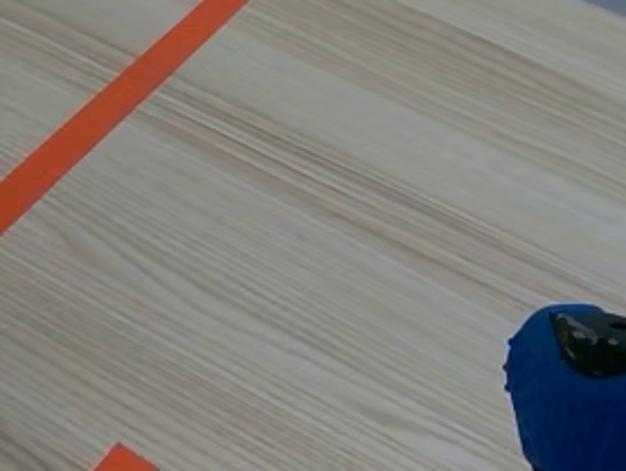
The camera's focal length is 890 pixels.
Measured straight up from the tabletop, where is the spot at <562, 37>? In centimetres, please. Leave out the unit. 0.0
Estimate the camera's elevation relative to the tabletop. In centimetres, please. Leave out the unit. 29.2
